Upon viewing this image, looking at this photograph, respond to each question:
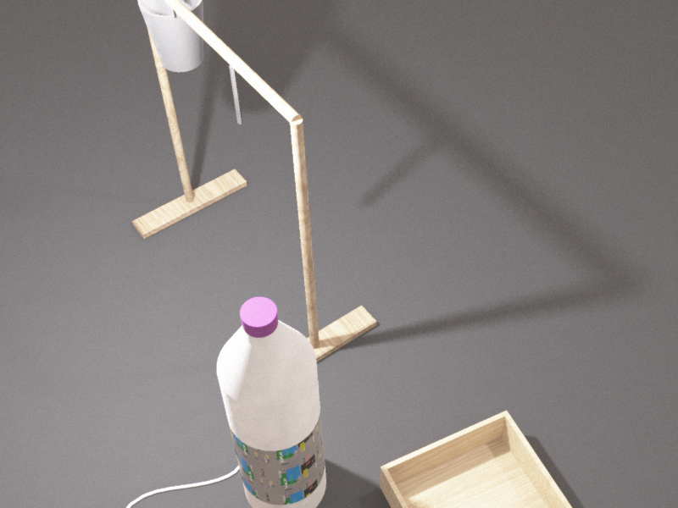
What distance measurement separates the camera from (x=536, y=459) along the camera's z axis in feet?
3.167

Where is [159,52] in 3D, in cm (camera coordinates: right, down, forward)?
(-19.4, -21.8, 101.7)

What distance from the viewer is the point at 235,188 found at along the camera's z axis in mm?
1277

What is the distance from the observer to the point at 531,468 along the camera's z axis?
0.980m

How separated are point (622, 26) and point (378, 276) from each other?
0.639m

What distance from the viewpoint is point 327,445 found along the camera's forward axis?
1.034m

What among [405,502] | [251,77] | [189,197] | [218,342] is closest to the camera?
[251,77]

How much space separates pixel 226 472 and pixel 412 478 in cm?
20.0

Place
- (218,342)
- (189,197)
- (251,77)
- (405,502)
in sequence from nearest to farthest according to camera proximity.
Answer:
(251,77)
(405,502)
(218,342)
(189,197)

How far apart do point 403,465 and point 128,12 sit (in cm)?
94.3

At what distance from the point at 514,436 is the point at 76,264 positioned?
0.594m

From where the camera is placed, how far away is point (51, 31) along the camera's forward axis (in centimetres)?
152.3

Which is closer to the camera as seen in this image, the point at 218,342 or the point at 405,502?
the point at 405,502

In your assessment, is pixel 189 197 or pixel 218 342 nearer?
pixel 218 342

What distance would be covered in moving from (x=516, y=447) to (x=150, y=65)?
83.4cm

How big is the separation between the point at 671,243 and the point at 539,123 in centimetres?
26.9

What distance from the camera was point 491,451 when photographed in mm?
1020

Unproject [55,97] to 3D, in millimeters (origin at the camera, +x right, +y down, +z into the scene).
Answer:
(-428, -236, 1419)

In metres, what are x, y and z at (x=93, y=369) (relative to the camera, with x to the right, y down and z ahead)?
(-0.289, 0.136, 1.105)

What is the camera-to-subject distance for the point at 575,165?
129.8cm

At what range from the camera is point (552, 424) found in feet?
3.422

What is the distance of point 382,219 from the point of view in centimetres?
124.4

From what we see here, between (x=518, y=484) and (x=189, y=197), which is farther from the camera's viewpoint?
(x=189, y=197)
